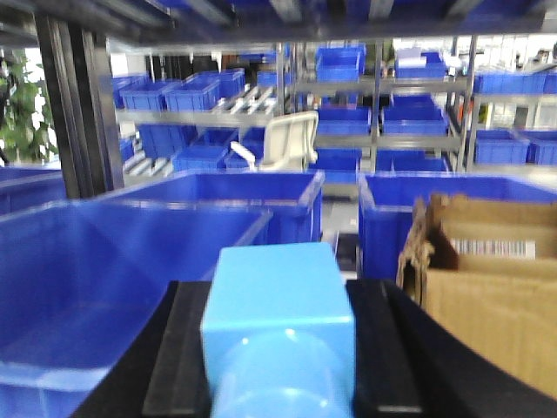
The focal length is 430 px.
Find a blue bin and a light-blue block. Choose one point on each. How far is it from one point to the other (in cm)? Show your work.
Blue bin: pixel (76, 305), depth ≈ 64.3 cm
Light-blue block: pixel (279, 334), depth ≈ 8.6 cm
Offset in the image plane ≈ 33.2 cm
Depth offset = 64.3 - 8.6 = 55.7 cm
Total distance = √(offset in the image plane² + depth offset²) = √(33.2² + 55.7²) = 64.8 cm
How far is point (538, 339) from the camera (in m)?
0.279
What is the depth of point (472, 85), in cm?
240.4
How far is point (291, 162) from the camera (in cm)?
221.7
